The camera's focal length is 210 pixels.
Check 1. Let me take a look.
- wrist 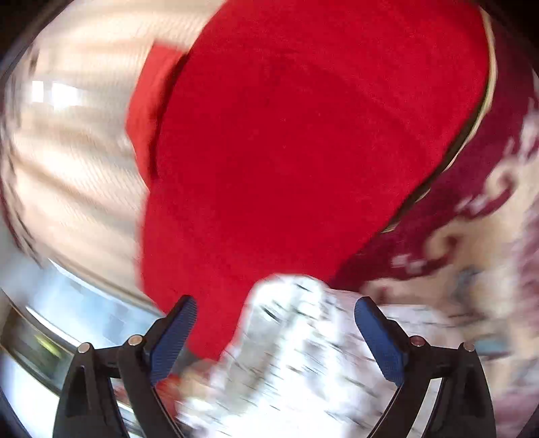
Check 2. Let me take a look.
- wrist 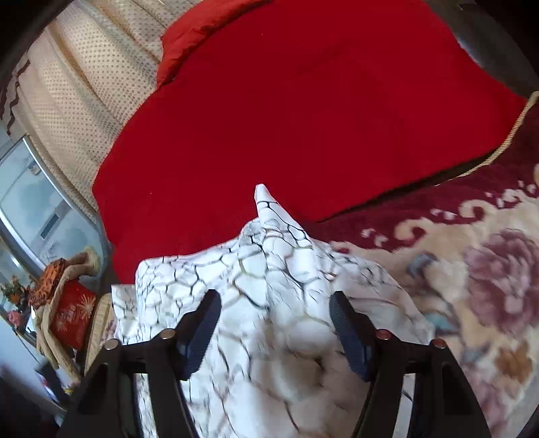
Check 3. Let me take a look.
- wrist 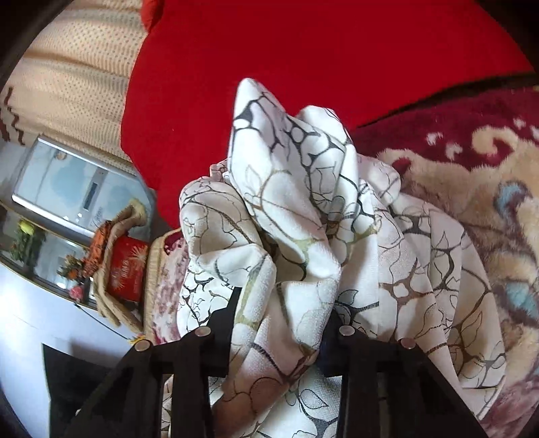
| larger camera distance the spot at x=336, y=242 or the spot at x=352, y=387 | spot at x=336, y=242 |
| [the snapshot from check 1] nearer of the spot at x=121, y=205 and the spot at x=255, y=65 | spot at x=255, y=65 |
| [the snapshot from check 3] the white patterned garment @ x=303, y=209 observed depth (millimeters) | 81 |
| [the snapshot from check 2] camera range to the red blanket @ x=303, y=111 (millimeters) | 320 |
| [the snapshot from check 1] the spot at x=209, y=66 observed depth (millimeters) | 275 |
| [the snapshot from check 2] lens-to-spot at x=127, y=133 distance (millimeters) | 492 |
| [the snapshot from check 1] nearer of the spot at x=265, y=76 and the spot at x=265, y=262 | spot at x=265, y=76 |
